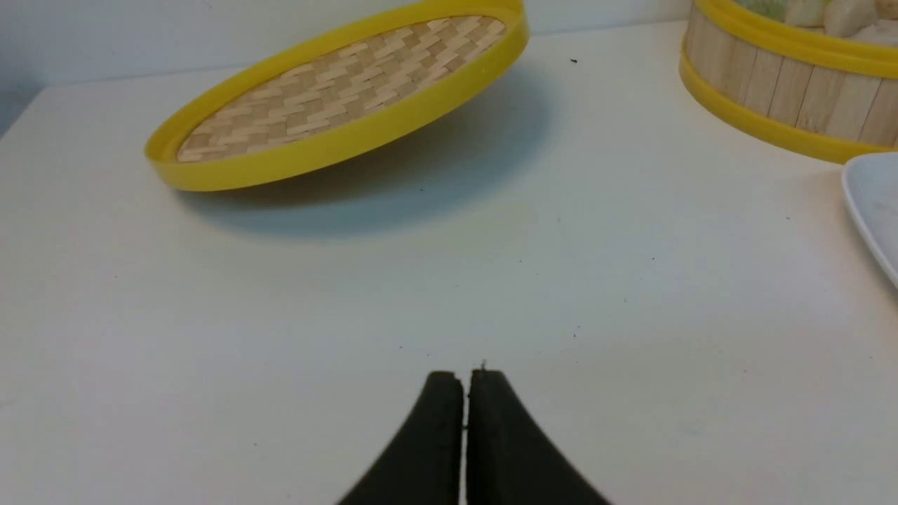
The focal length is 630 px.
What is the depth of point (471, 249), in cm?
35.7
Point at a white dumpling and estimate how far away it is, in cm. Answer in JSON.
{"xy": [840, 23], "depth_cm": 45.3}
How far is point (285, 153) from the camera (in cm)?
32.4
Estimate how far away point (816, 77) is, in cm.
37.3
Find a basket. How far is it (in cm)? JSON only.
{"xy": [800, 85], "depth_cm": 38.2}
